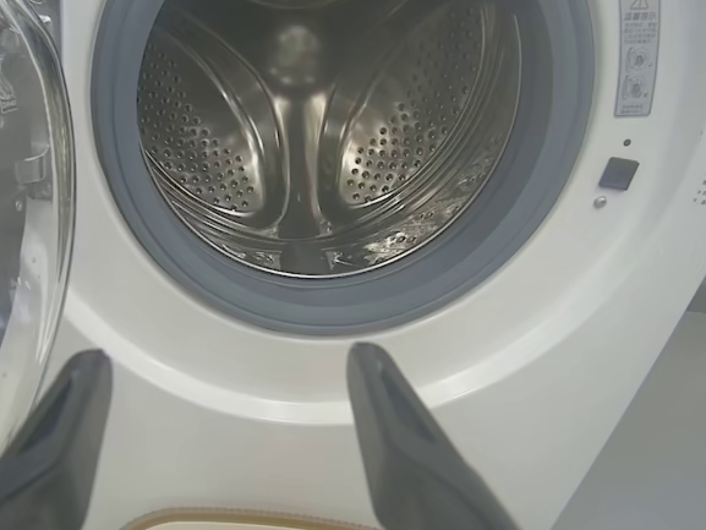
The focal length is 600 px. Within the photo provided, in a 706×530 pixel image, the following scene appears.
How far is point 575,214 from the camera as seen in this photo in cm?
45.9

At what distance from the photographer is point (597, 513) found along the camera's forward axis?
2.661 ft

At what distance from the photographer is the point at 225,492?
52.3cm

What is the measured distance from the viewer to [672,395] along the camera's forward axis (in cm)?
110.5

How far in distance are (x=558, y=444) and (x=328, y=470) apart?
195mm

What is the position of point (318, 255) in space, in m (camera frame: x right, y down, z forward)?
(-0.028, -0.007, 0.481)

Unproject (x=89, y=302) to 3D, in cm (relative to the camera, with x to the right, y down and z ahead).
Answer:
(-19.1, 2.8, 41.8)

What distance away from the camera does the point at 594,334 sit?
0.495m

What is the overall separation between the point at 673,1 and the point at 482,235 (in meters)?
0.181

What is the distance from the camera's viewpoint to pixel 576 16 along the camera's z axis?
1.261 feet

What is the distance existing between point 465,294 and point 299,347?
0.132 m

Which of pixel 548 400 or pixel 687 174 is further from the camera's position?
pixel 548 400

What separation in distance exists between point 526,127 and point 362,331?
187mm

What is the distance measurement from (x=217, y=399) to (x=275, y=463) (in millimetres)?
83

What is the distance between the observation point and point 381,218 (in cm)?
47.8

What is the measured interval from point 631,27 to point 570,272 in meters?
0.173

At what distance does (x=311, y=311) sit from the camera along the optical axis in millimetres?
468

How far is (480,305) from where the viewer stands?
487 mm

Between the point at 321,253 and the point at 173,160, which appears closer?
the point at 173,160

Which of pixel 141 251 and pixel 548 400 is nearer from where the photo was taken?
pixel 141 251

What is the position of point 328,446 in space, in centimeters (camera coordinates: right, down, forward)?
(-2.2, 15.1, 51.4)
